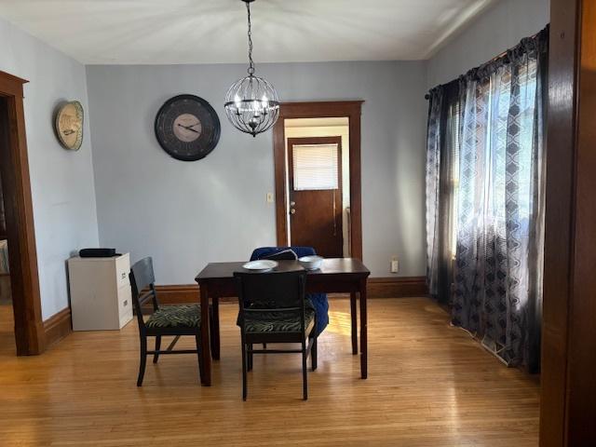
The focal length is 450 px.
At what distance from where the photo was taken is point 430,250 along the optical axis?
447 centimetres

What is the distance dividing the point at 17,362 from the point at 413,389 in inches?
113

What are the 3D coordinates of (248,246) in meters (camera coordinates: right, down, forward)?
(-0.53, 0.24, 4.71)

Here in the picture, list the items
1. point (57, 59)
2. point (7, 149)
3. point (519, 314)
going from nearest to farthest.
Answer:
point (519, 314), point (7, 149), point (57, 59)

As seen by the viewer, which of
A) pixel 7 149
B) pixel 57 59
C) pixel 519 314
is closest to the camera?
pixel 519 314

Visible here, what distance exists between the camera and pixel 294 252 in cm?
335

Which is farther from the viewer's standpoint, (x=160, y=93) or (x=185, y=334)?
(x=160, y=93)

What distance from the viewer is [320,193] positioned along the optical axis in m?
6.70

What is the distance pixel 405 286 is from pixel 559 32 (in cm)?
360

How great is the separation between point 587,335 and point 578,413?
0.89 ft

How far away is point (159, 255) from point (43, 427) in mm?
2349

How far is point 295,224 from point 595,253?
17.7 feet

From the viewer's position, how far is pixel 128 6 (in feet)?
9.76

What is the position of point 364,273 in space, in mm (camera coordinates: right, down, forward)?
(428, 320, 2861)

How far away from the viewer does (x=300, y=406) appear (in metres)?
2.60

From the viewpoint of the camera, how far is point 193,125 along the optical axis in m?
4.52

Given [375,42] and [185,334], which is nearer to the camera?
[185,334]

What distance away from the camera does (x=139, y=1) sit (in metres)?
2.90

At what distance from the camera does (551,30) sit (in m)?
1.51

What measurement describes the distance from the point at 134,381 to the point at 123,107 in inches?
110

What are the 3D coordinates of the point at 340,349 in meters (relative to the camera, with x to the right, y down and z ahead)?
(0.32, 0.97, 3.41)

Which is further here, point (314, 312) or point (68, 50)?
point (68, 50)

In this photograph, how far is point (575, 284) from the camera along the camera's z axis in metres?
1.45
